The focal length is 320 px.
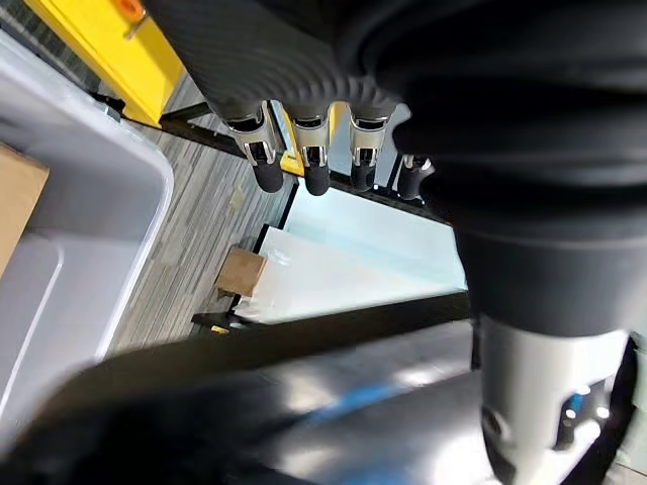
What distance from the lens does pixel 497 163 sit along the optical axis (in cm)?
5.5

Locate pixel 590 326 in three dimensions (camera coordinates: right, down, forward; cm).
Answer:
(4.9, 1.3, 6.0)

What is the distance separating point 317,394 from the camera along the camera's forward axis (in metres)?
0.136

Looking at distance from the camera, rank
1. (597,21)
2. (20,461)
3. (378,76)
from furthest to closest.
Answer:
1. (20,461)
2. (378,76)
3. (597,21)

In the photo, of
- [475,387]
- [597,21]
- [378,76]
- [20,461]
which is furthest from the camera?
[475,387]

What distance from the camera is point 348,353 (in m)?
0.143

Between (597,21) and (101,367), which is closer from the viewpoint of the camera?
(597,21)

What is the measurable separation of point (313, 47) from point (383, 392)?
133mm

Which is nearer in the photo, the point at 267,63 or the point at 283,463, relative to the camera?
the point at 267,63

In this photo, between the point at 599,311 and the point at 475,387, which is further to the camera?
the point at 475,387

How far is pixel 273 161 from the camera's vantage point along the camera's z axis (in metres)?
0.174

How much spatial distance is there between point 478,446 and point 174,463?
0.427 feet

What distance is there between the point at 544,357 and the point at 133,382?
13.6 cm

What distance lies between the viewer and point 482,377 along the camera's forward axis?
0.274ft

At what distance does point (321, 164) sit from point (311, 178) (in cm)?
1.2

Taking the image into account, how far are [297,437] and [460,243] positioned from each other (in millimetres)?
106

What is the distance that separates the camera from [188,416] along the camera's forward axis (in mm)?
121

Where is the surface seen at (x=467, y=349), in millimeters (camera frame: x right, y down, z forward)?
(68, 44, 157)

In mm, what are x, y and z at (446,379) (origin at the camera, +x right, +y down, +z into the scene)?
(56, 57, 152)

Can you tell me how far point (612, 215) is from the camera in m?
0.049

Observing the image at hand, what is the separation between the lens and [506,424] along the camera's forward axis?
3.08 inches

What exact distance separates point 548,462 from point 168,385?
0.125 m

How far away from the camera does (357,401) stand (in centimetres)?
14.0
